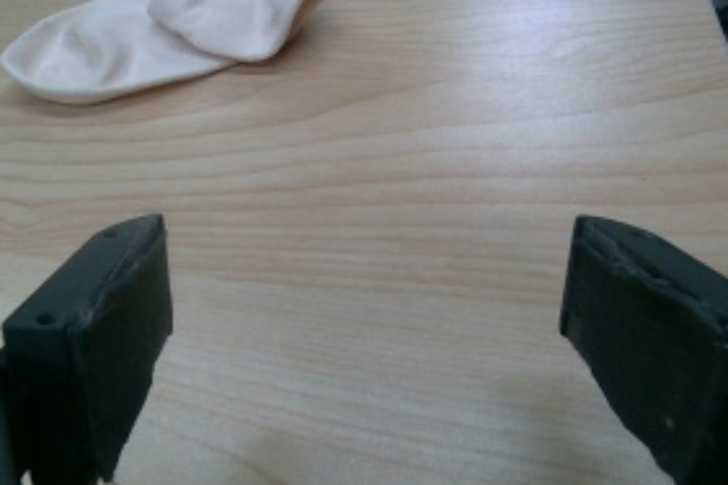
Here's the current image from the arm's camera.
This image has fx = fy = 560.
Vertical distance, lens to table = 12 cm
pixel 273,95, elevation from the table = 0 cm
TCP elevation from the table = 3 cm
